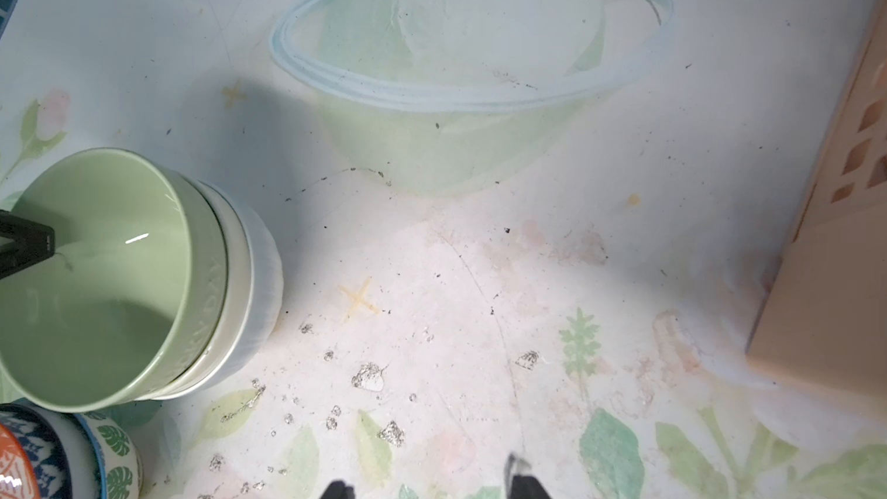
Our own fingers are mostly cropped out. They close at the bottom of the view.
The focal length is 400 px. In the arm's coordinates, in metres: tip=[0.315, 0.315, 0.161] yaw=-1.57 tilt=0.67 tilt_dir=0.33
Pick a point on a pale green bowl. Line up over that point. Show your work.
Pale green bowl: at (63, 311)
Going straight down, the gripper lands at: (483, 401)
Gap right in the image ≈ -0.215 m
Gap up in the image ≈ 0.046 m
Image right, in the arm's axes = (cos(yaw), sin(yaw)) = (cos(-1.57), sin(-1.57)) = (0.001, -1.000)
Image up, in the arm's axes = (-sin(yaw), cos(yaw)) = (1.000, 0.001)
Move = gap right * image right + gap up * image up = -0.215 * (0.001, -1.000) + 0.046 * (1.000, 0.001) = (0.046, 0.215) m
New position = tip + move = (0.315, 0.315) + (0.046, 0.215) = (0.361, 0.530) m
Length of the move = sqrt(0.046^2 + 0.215^2) = 0.220 m
Lined up before moving (within 0.02 m)? 0.220 >= 0.02, so no
